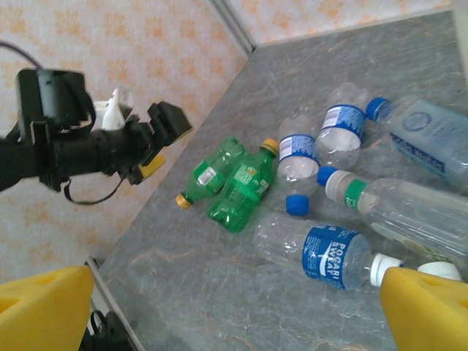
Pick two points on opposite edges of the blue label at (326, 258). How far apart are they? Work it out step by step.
Physical span ≈ 5.8 cm
Edge pixels: (321, 281), (334, 226)
Span in the image = √((334 - 321)² + (281 - 226)²) = 57 px
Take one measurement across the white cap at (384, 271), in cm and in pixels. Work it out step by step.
Physical span ≈ 2.9 cm
Edge pixels: (379, 286), (389, 257)
Span in the image = √((389 - 379)² + (286 - 257)²) = 31 px
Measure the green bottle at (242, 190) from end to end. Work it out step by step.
Physical span ≈ 16.0 cm
Edge pixels: (221, 224), (276, 140)
Span in the image = √((276 - 221)² + (224 - 140)²) = 100 px
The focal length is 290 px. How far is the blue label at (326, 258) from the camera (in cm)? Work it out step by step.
Distance = focal length × physical span / span in the image = 290 × 5.8 / 57 = 29.5 cm
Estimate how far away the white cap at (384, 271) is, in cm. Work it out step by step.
Distance = focal length × physical span / span in the image = 290 × 2.9 / 31 = 27.1 cm
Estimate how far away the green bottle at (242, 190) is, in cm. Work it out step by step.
Distance = focal length × physical span / span in the image = 290 × 16.0 / 100 = 46.4 cm
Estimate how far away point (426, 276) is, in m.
0.083
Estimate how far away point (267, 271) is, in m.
0.386
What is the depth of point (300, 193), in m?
0.387
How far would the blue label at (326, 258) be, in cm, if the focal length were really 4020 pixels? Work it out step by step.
Distance = focal length × physical span / span in the image = 4020 × 5.8 / 57 = 409.1 cm
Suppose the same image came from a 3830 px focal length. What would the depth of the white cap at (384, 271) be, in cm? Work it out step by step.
Distance = focal length × physical span / span in the image = 3830 × 2.9 / 31 = 358.3 cm
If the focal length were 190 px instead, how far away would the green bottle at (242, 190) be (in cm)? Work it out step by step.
Distance = focal length × physical span / span in the image = 190 × 16.0 / 100 = 30.4 cm
